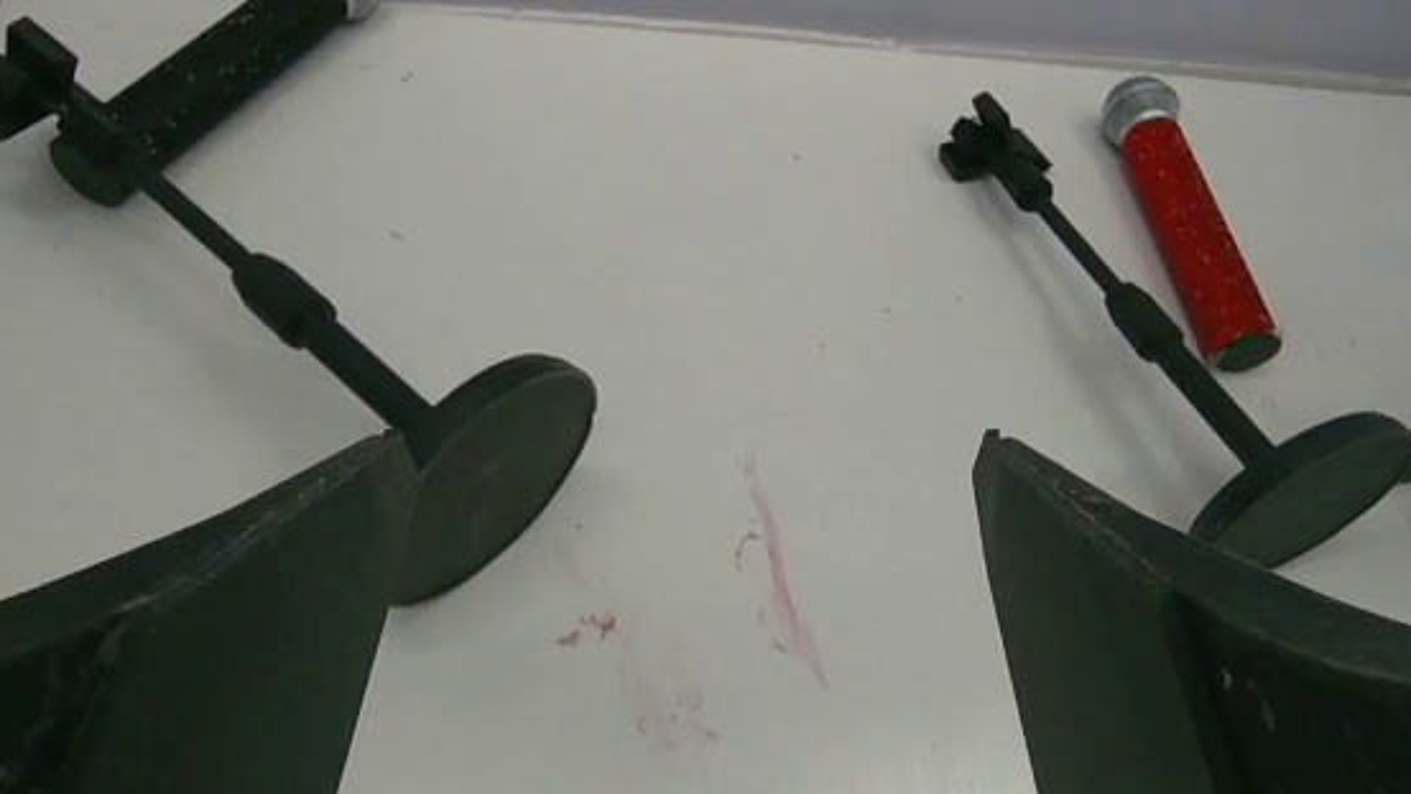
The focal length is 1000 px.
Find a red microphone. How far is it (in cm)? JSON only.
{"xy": [1233, 328], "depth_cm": 56.2}
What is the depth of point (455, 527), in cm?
36.7
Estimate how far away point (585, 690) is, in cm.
38.9
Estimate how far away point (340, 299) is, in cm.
48.2
